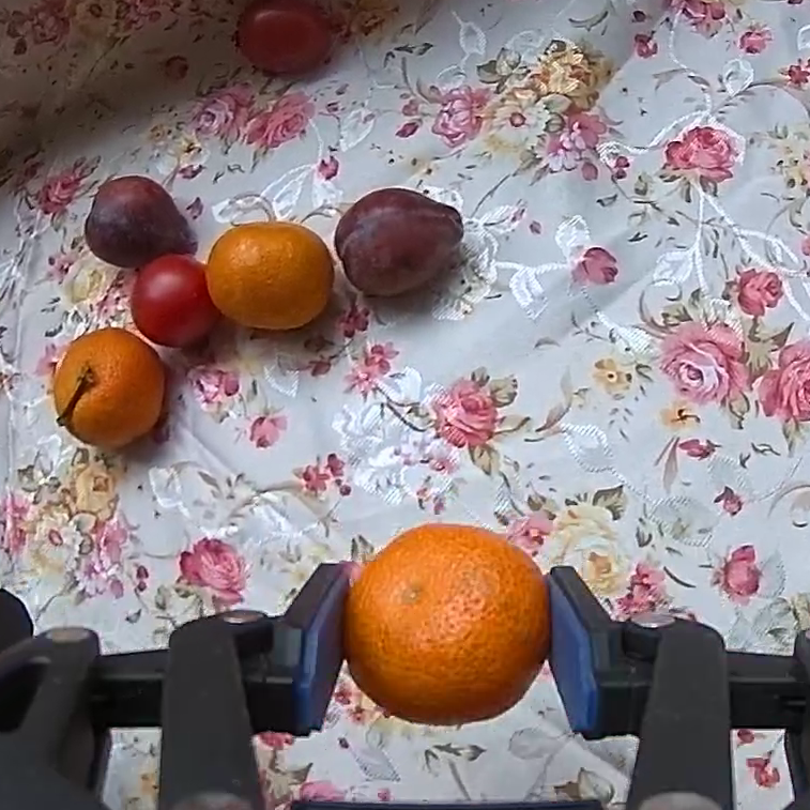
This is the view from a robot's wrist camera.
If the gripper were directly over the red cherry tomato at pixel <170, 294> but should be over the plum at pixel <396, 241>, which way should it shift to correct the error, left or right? right
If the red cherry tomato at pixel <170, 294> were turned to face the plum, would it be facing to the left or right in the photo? right
